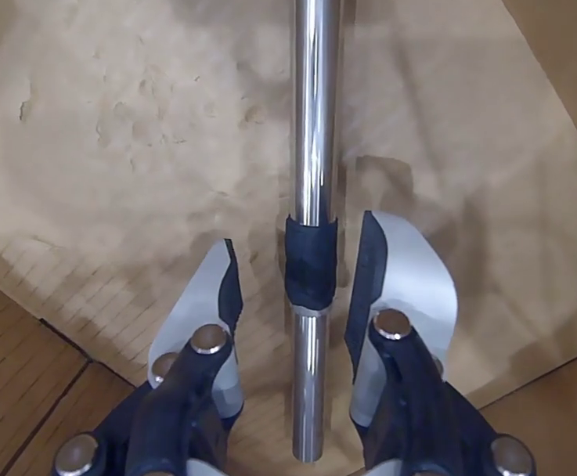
What's the range from the camera to the spot at x=408, y=265? Roughly is fine.
0.10m
Give the depth of the spot at x=106, y=178 relative to the camera. Roughly is fine.
0.15m
How far would I have to move to get from the spot at x=126, y=48 to the spot at x=81, y=315 in a straight line? Roughly is fine.
0.12m
What is the distance between the camera and the spot at x=126, y=48? Roughly is fine.
0.12m
From where this photo was taken, how far away is the spot at x=196, y=229? Roughly is fine.
0.15m
